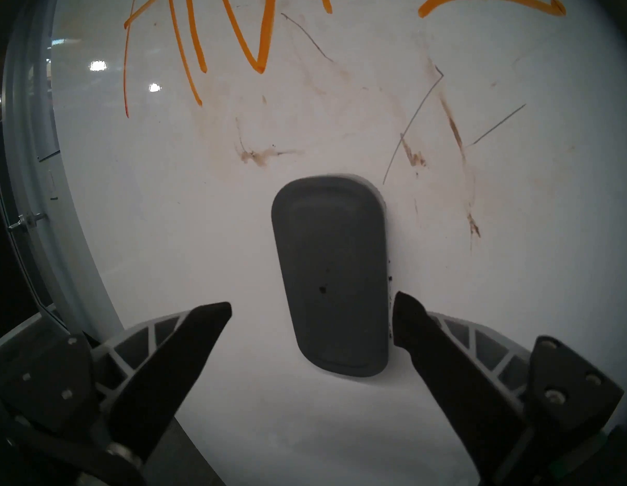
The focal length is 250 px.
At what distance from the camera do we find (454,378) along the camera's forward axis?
2.73 inches

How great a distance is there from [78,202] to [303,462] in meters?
0.418

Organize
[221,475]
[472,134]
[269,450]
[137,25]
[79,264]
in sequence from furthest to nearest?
1. [79,264]
2. [221,475]
3. [269,450]
4. [137,25]
5. [472,134]

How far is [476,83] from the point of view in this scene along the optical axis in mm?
94

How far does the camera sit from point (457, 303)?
13.6 centimetres

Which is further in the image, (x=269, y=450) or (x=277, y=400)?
(x=269, y=450)

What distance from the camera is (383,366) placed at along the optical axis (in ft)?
0.485

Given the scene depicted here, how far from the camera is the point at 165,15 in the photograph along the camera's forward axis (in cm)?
12.9

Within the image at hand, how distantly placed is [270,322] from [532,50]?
0.226 m

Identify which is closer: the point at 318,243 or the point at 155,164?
the point at 318,243

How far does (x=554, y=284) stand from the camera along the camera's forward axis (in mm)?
111

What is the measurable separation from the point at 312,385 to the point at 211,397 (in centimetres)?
17.0

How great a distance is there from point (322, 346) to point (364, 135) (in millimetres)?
124

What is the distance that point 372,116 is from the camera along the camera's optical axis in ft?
0.379

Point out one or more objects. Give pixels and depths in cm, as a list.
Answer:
- dark grey eraser (332,275): 13.1 cm
- whiteboard (161,203): 19.2 cm

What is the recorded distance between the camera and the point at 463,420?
2.57 inches

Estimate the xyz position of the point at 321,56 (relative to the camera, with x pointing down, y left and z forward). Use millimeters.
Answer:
(-89, -4, 112)

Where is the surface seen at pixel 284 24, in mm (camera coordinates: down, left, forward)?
(-109, 14, 111)
